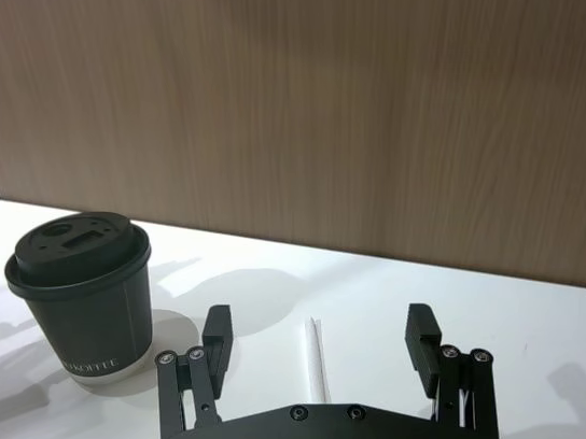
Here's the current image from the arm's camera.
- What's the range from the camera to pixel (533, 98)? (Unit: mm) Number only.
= 331
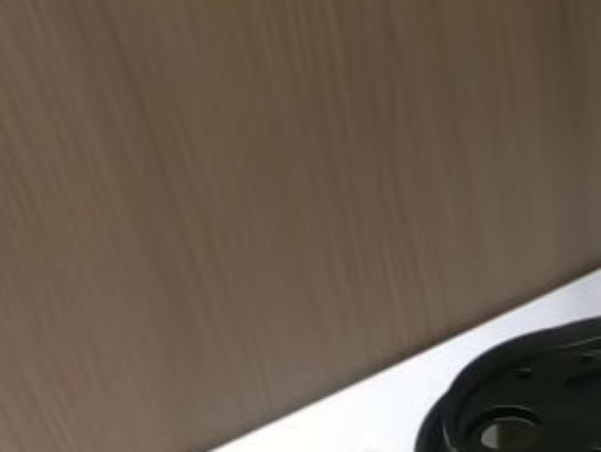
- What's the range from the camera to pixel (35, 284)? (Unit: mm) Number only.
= 347
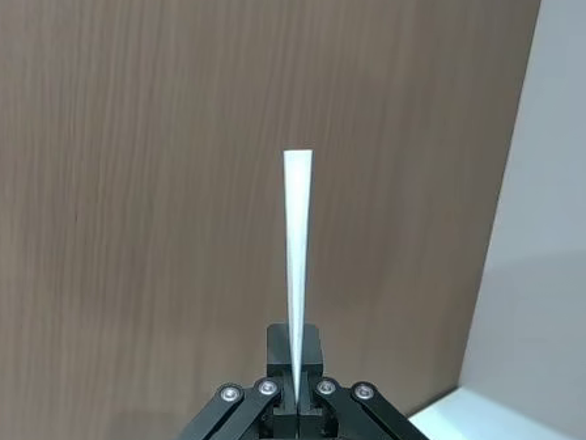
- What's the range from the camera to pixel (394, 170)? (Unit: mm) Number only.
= 510
